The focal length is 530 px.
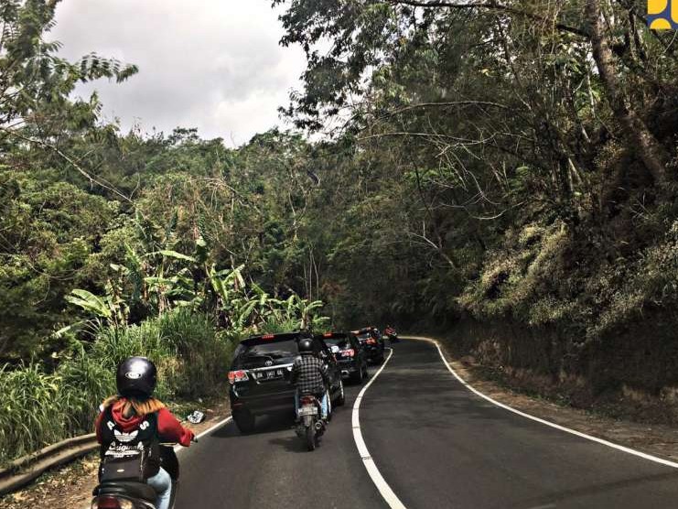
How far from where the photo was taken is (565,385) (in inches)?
560

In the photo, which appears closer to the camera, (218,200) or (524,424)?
(524,424)

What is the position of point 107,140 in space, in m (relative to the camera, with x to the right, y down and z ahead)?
(-4.09, -2.01, 9.52)

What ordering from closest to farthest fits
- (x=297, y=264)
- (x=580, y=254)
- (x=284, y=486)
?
(x=284, y=486), (x=580, y=254), (x=297, y=264)

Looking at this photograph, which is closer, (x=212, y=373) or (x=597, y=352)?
(x=597, y=352)

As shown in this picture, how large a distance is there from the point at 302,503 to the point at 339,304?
5763cm

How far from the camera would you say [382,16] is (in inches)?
475

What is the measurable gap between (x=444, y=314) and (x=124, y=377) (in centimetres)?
4491

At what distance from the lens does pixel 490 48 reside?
53.5 ft

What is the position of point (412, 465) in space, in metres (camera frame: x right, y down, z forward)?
(0.98, 2.81, 7.09)

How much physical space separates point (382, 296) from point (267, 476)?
49.0 metres

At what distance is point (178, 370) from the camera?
14362mm

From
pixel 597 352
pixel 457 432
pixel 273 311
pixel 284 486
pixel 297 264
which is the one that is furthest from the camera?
pixel 297 264

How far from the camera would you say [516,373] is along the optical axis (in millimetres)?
18727

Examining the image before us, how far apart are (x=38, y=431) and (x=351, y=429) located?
5.10m

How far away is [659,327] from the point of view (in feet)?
35.0

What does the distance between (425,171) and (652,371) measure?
2150 cm

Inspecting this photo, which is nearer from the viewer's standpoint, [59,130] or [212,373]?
[59,130]

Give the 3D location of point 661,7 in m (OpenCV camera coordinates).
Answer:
(7.50, -5.74, 12.26)

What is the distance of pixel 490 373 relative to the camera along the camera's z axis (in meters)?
21.2

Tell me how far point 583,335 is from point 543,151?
637 cm

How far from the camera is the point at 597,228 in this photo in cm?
1393

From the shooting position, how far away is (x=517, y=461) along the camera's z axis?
697cm
